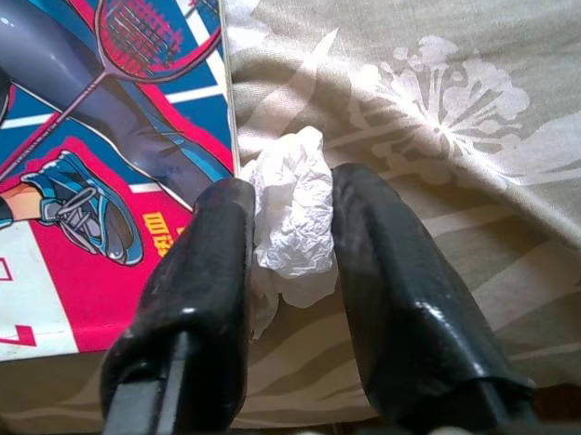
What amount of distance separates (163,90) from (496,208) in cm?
10.5

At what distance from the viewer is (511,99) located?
0.112 m

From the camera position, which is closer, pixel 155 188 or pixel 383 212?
pixel 383 212

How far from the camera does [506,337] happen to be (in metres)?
0.127

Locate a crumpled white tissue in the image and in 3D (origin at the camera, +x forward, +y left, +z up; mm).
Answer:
(290,211), at (105, 0, 2)

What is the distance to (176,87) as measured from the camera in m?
0.107

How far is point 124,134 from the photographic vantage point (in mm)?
108

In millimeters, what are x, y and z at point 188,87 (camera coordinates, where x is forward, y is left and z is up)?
(107, 30, 37)

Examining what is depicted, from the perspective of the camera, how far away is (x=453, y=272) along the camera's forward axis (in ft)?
0.235

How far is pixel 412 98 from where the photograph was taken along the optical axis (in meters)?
0.114

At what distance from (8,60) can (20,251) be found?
0.186 ft

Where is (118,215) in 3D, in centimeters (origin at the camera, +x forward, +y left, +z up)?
(10.7, 5.0, 0.1)

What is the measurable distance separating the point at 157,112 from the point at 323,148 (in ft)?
0.163

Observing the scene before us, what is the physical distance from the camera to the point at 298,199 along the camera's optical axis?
107mm

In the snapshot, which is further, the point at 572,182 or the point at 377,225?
the point at 572,182

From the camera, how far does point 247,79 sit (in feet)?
0.380

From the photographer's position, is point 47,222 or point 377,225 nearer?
point 377,225

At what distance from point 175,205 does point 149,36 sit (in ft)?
0.164
